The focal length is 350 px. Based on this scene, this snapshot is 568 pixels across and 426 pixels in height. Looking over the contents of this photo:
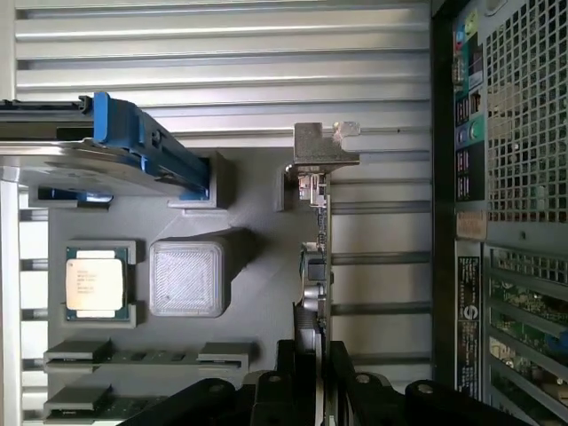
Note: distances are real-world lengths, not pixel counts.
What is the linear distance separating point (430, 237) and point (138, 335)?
23.8cm

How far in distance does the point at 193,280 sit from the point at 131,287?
0.164 m

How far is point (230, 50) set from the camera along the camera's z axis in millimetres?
274

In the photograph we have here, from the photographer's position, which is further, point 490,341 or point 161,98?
point 161,98

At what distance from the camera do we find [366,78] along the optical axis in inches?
10.70

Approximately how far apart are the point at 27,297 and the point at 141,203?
0.121 meters

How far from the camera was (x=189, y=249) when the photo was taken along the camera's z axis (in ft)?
0.416

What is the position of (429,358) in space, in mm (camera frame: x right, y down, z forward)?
(114, 110, 269)

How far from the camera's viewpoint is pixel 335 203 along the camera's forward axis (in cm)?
27.2

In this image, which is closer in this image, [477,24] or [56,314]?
[477,24]

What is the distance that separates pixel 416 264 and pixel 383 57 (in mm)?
164

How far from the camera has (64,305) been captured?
25.5 centimetres

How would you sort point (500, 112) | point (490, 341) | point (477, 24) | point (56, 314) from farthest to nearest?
point (56, 314)
point (490, 341)
point (477, 24)
point (500, 112)

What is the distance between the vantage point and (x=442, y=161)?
0.821ft

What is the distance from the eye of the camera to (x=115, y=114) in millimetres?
109

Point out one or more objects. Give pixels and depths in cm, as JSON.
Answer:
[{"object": "square silver chip", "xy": [92, 284], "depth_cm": 25.3}, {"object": "gpu", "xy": [318, 266], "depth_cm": 14.3}]

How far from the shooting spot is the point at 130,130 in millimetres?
116

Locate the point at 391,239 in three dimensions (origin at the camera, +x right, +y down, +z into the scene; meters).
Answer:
(0.084, 0.017, 0.271)
